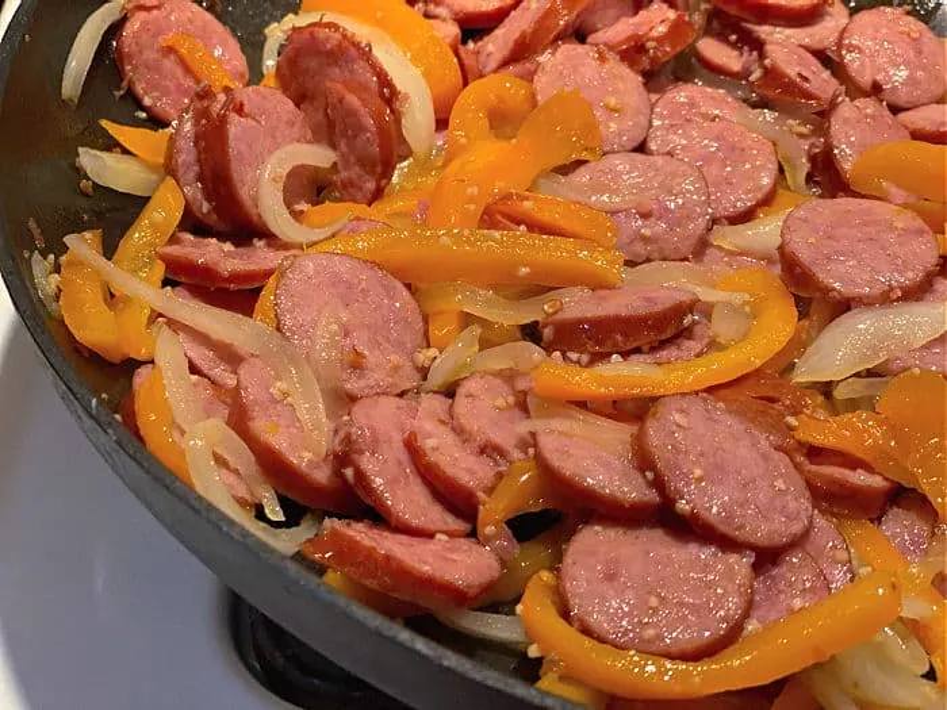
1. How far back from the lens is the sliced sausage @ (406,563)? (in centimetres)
32 cm.
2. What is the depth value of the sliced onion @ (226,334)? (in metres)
0.36 m.
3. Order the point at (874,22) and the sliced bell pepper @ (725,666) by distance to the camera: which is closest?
The sliced bell pepper @ (725,666).
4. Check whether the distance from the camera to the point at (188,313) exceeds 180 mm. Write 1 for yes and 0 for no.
1
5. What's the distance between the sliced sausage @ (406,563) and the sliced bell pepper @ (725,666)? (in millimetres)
65 mm.
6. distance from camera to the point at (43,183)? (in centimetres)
38 cm.
